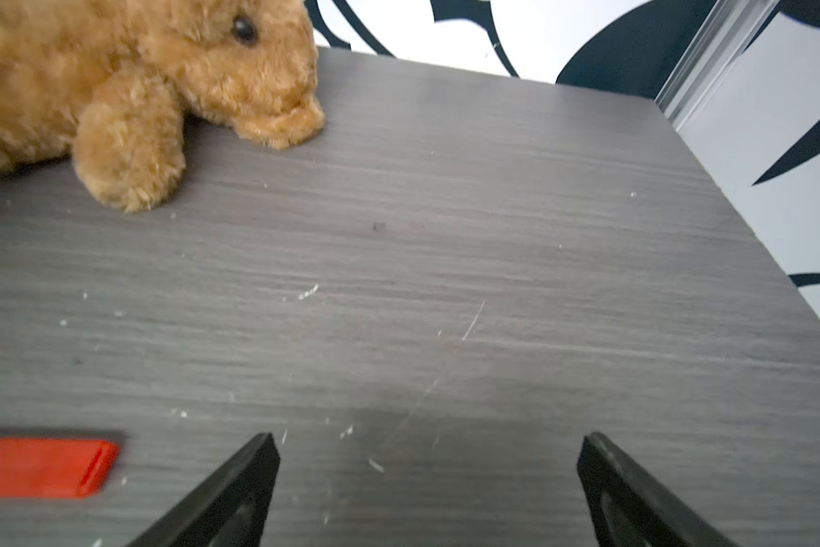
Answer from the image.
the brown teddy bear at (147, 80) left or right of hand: Left.
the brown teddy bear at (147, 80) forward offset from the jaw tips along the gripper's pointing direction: 156 mm.
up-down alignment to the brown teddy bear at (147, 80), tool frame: 97 mm up.
